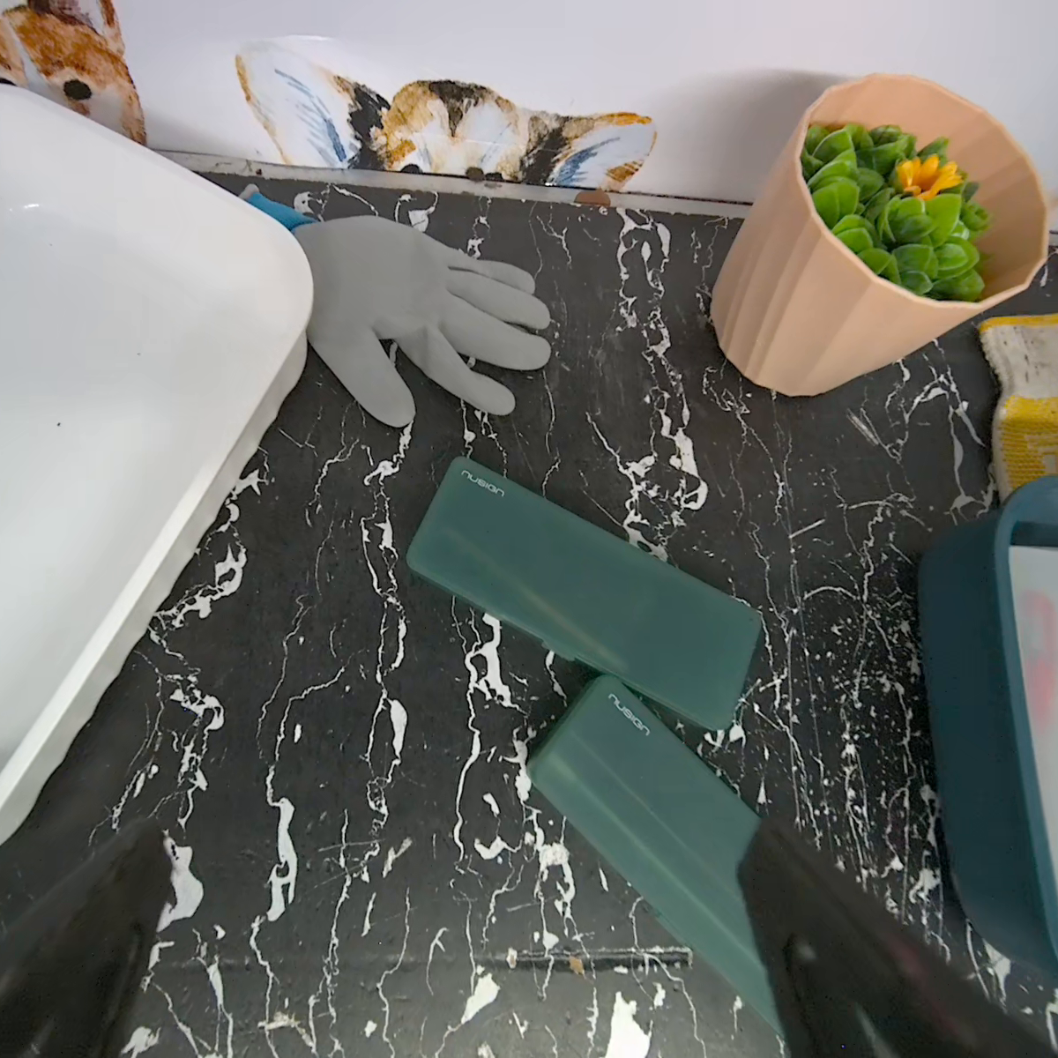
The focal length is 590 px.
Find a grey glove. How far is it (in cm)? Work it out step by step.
Location: (412, 310)
Endpoints: (351, 395), (414, 228)
Size in pixels = sqrt((414 - 351)^2 + (395 - 228)^2) = 178 px
True size ≈ 11.1 cm
Distance from the camera = focal length * true size / size in pixels = 590 * 11.1 / 178 = 36.8 cm
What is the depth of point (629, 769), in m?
0.303
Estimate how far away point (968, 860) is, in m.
0.296
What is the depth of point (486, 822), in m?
0.315
